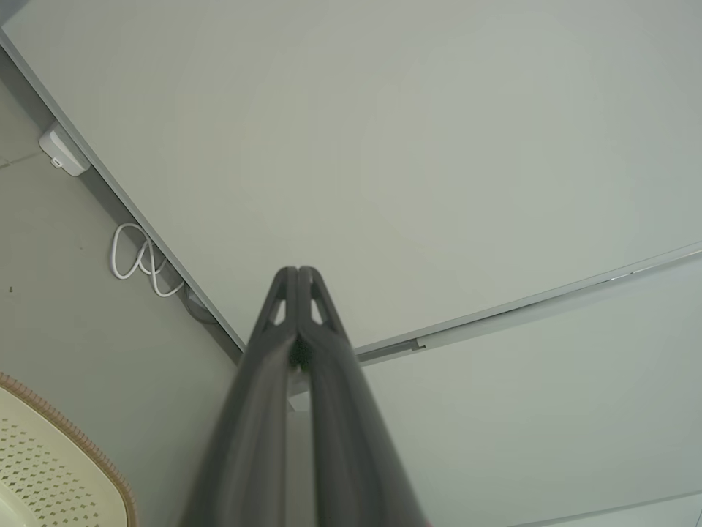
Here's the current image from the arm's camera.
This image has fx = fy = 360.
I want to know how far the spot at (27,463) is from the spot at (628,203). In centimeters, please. 106.1 cm
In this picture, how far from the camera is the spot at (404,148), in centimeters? 66.3 cm
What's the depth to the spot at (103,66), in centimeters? 54.2 cm
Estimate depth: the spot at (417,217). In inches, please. 29.3 in
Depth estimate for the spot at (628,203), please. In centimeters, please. 75.1 cm
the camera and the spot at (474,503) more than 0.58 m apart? Yes
